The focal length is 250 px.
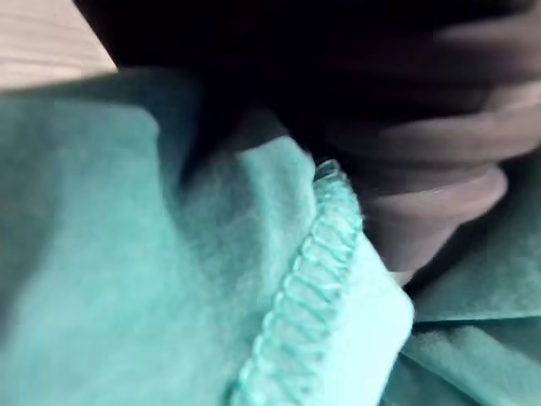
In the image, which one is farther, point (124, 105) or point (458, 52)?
point (458, 52)

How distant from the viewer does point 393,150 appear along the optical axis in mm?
69

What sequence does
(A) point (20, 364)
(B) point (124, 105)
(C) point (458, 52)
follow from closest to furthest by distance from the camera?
(A) point (20, 364), (B) point (124, 105), (C) point (458, 52)

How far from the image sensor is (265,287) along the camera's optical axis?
5.4 cm

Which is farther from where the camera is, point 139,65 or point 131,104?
point 139,65

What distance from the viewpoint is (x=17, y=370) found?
30 mm

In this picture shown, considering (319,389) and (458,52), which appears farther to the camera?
(458,52)

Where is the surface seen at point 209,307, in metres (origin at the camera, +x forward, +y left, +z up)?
(0.048, 0.013, -0.018)

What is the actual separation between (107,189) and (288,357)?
46 millimetres

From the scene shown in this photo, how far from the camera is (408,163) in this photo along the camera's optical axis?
7.1cm

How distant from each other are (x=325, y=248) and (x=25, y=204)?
0.057 meters

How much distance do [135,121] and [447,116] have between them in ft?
0.243

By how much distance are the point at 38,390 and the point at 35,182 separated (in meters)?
0.029

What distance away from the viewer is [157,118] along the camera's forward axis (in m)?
0.058

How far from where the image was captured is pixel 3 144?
0.130 ft

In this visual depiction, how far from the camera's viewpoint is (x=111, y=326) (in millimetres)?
39

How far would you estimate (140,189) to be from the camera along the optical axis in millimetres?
50

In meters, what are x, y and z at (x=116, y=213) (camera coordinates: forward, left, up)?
(0.045, 0.029, 0.000)

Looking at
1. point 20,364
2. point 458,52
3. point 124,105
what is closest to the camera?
point 20,364

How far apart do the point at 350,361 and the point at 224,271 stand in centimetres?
3.5

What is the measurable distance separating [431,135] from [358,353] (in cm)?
5.7

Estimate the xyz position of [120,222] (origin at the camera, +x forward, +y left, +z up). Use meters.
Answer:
(0.045, 0.028, -0.002)

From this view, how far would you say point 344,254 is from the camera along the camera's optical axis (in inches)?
2.53
